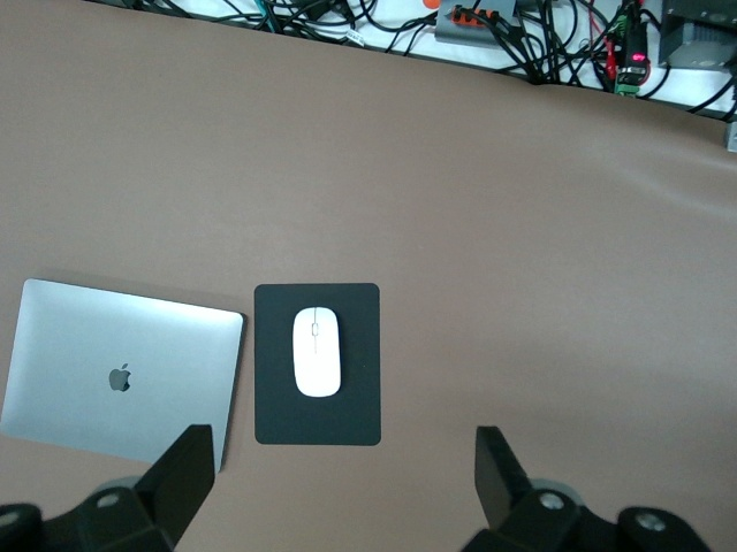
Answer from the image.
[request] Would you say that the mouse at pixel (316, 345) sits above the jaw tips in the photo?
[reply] Yes.
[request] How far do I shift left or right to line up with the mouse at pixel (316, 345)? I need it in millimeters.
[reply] Left 61 millimeters.
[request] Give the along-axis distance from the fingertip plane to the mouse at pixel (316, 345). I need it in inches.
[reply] 15.5 inches.
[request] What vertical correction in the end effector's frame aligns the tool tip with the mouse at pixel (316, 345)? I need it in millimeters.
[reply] Down 54 millimeters.
